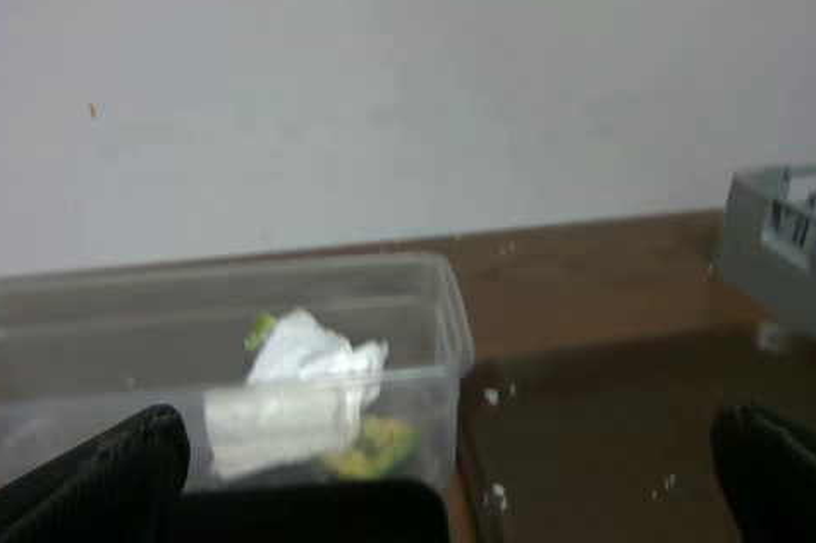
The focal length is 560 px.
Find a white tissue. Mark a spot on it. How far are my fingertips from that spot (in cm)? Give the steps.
Where the fingertips would meet: at (446, 431), depth ≈ 9.5 cm
White tissue: at (282, 423), depth ≈ 27.9 cm
Ahead = object depth - fingertip depth = 27.9 - 9.5 = 18.4 cm
Right of the fingertips ≈ -8.4 cm
Down from the fingertips ≈ 6.1 cm
Straight-line distance = sqrt(ahead^2 + right^2 + down^2) = sqrt(18.4^2 + (-8.4)^2 + 6.1^2) = 21.1 cm
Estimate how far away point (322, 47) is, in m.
0.551
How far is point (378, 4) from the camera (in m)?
0.546
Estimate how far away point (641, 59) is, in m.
0.620
